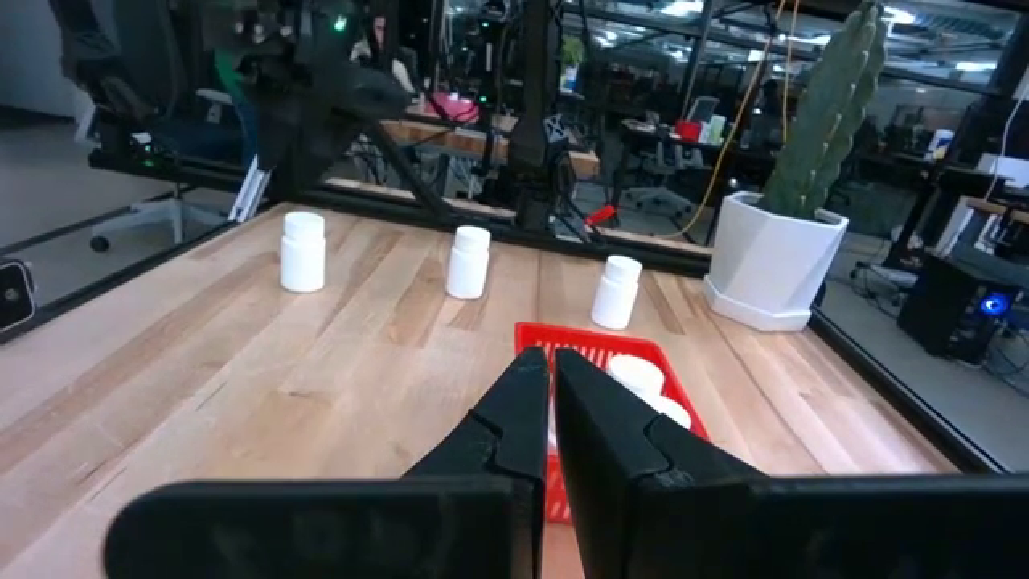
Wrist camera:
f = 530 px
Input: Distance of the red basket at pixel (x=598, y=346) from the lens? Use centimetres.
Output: roughly 39.6 cm
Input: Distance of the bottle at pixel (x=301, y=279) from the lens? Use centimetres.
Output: roughly 50.2 cm
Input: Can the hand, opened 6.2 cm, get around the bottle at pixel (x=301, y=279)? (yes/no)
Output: yes
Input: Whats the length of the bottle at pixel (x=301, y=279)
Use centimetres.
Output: roughly 7.6 cm
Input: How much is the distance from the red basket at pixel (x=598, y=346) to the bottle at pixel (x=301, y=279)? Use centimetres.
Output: roughly 29.3 cm
